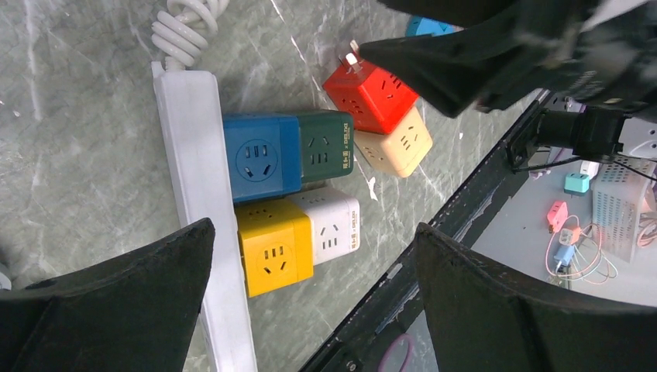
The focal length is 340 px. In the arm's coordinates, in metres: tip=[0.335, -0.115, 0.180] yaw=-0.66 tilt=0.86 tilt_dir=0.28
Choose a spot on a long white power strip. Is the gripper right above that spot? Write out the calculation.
Long white power strip: pixel (185, 88)
Going straight down, the gripper lands at: (232, 183)
Offset right in the picture ≈ -0.031 m
Offset up in the picture ≈ 0.062 m
Picture right, in the arm's axes = (cos(yaw), sin(yaw)) = (cos(-0.66), sin(-0.66)) = (0.790, -0.613)
Picture up, in the arm's axes = (-sin(yaw), cos(yaw)) = (0.613, 0.790)
Move = offset right × picture right + offset up × picture up = -0.031 × (0.790, -0.613) + 0.062 × (0.613, 0.790) = (0.014, 0.068) m
Goal = tip + move = (0.335, -0.115) + (0.014, 0.068) = (0.349, -0.047) m
Length of the move = √(0.014² + 0.068²) = 0.069 m
Lined up (within 0.02 m)? 0.069 ≥ 0.02, so no
